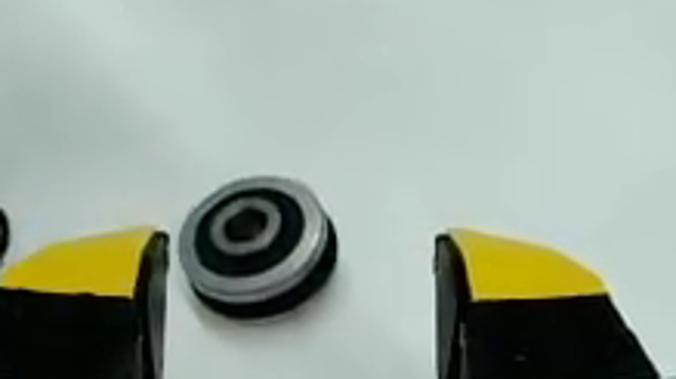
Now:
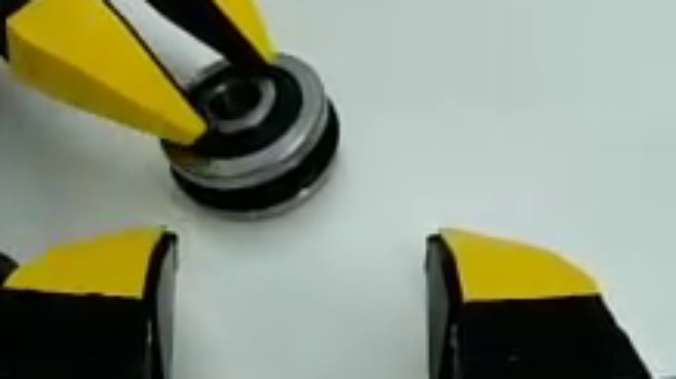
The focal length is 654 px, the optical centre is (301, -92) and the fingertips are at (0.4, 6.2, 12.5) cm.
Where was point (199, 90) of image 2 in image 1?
[210, 215]
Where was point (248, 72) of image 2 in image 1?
[254, 196]
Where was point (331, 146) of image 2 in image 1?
[331, 258]
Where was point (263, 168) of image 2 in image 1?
[270, 286]
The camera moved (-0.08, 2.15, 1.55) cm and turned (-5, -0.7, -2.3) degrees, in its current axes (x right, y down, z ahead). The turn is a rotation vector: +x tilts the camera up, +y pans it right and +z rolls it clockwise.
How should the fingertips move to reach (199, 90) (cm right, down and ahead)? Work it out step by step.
In image 1: (210, 215)
Lens distortion: too large to triangulate
Estimated depth ≈ 15.5 cm
Right of the camera ≈ -2.5 cm
Down from the camera ≈ 4.5 cm
From the fingertips = (right, down, depth) − fingertips = (-2.5, 4.5, 15.5) − (0.4, 6.2, 12.5) = (-2.9, -1.7, 3.0) cm
If I closed now, would that point be between the fingertips? no
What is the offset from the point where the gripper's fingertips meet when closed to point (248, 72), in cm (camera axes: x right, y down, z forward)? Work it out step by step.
In image 1: (254, 196)
Lens distortion: too large to triangulate
Estimated depth ≈ 15.6 cm
Right of the camera = (x − centre x) × depth / focal length = (248 − 301) × 15.6 / 654 = -1.3 cm
Down from the camera = (y − centre y) × depth / focal length = (72 − (-92)) × 15.6 / 654 = 3.9 cm
From the fingertips = (right, down, depth) − fingertips = (-1.3, 3.9, 15.6) − (0.4, 6.2, 12.5) = (-1.7, -2.3, 3.1) cm
If I closed now, would that point be between the fingertips? no
